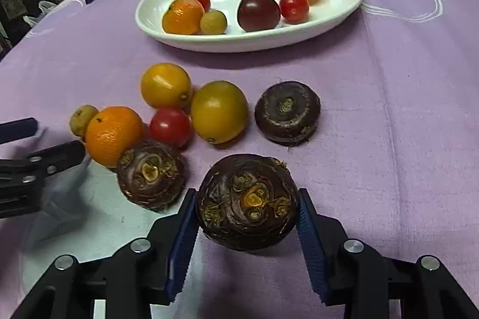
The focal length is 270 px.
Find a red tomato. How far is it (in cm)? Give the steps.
Pixel: (170, 126)
Edge pixels: (151, 118), (193, 135)
Size in the image = √((193 - 151)² + (135 - 118)²) = 45 px
True size ≈ 3.0 cm
Depth = focal length · true size / size in the image = 270 · 3.0 / 45 = 18.0 cm
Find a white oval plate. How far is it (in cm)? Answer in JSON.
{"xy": [333, 15], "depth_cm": 19.4}
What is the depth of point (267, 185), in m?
0.108
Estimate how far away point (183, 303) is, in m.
0.115
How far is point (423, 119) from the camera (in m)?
0.158
